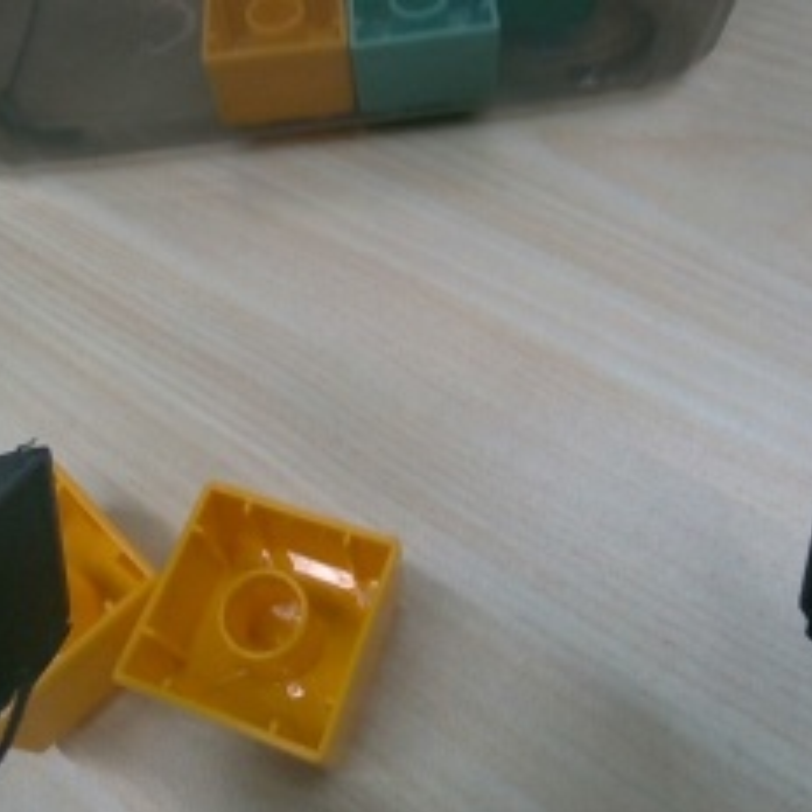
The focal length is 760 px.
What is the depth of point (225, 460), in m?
0.145
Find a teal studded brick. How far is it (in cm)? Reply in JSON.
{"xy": [421, 40], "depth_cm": 16.1}
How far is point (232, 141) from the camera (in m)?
0.184
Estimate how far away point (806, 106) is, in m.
0.178
